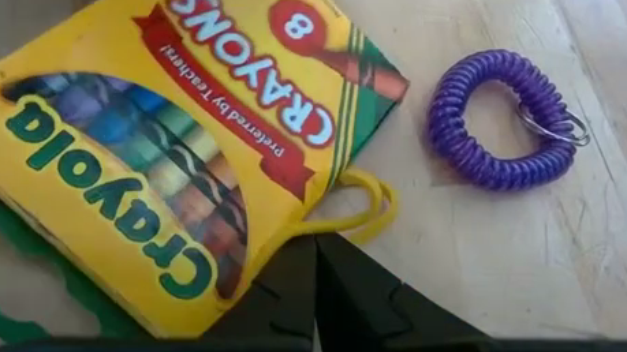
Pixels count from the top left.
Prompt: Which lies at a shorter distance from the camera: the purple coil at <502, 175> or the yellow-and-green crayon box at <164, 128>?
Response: the yellow-and-green crayon box

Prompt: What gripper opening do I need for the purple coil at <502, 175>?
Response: 4.2 cm

